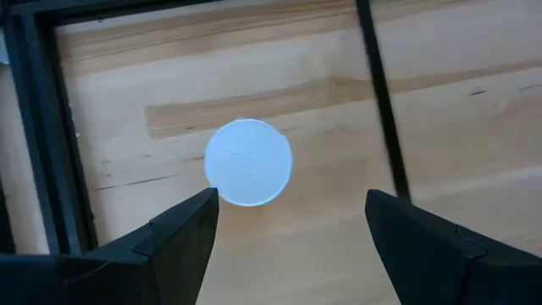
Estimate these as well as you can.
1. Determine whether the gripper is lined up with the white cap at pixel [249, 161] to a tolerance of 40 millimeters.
Yes.
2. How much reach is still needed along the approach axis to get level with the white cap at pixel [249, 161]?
Approx. 39 millimeters.
